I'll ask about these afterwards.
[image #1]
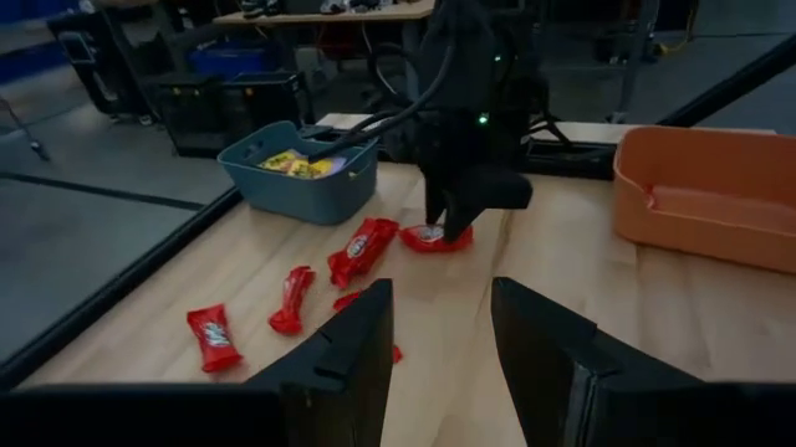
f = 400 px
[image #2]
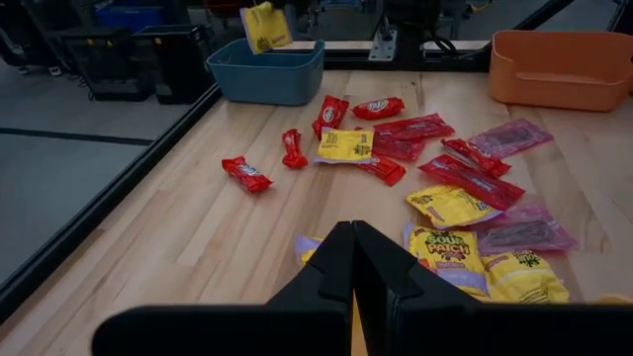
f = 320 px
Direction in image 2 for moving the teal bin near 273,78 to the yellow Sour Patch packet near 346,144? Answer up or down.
Down
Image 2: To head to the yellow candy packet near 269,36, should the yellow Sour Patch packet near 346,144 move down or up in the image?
Up
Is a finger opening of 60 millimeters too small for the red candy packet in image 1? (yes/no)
No
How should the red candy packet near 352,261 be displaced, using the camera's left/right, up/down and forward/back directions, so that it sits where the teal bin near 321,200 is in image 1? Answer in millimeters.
Left: 45 millimeters, then up: 69 millimeters, then forward: 60 millimeters
